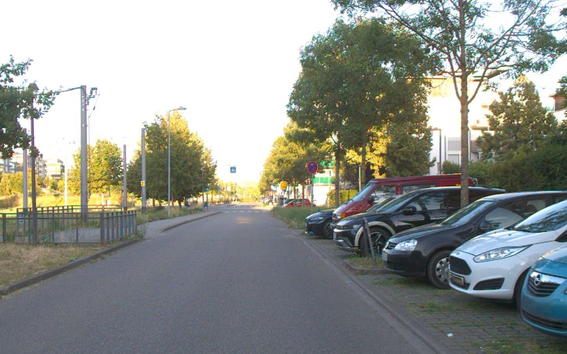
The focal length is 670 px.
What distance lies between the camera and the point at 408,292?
1039 cm

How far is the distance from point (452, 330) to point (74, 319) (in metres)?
4.57

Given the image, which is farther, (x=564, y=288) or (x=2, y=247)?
(x=2, y=247)

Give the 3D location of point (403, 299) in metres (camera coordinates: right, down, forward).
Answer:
(1.78, 1.74, 9.94)

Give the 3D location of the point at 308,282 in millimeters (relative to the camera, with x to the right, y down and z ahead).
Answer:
(451, 1808, 11962)

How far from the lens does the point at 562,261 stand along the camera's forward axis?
654 centimetres

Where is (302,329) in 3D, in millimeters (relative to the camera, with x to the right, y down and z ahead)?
(219, 1692, 7743)

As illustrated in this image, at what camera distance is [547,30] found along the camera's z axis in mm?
14301

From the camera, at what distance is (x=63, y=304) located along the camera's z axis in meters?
9.64

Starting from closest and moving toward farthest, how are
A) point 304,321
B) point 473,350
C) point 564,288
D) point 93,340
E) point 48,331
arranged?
point 564,288 → point 473,350 → point 93,340 → point 48,331 → point 304,321

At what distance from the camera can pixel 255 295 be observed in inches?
403

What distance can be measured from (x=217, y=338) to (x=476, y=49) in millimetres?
11894

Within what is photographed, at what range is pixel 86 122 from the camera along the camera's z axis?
3132cm

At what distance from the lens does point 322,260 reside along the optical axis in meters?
16.2

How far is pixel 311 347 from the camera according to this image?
22.5 ft

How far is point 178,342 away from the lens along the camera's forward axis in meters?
6.93

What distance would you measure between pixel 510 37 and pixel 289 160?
1739 inches

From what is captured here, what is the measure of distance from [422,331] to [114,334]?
348cm

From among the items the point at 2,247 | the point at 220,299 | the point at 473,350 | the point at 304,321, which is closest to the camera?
the point at 473,350

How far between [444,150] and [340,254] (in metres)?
65.9

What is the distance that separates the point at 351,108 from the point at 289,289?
16.8 meters

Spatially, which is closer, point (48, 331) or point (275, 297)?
point (48, 331)

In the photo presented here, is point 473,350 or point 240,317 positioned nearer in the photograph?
point 473,350
